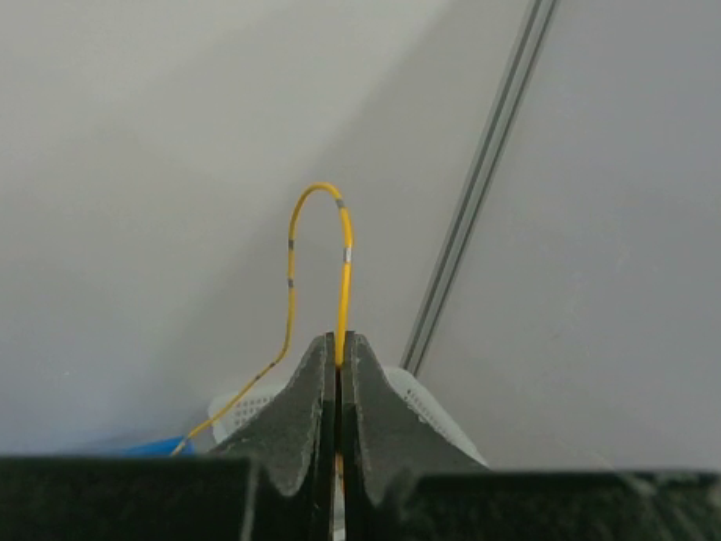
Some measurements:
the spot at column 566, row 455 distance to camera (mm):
899
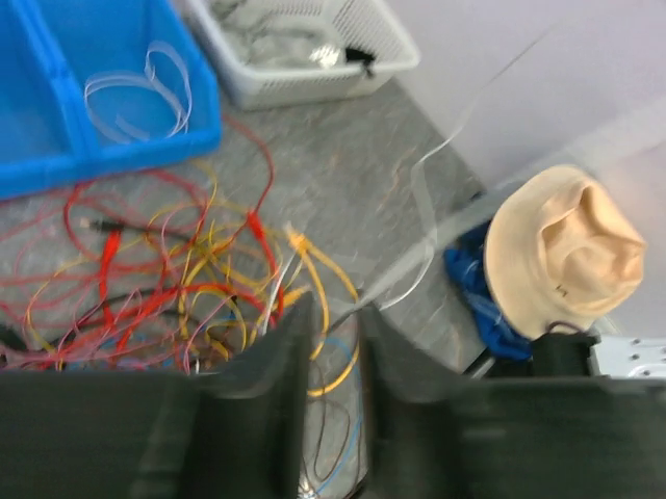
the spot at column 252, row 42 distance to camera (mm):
591
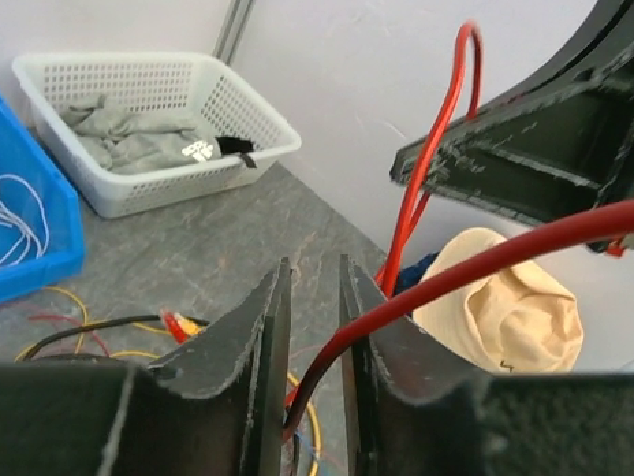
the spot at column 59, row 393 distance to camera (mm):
33
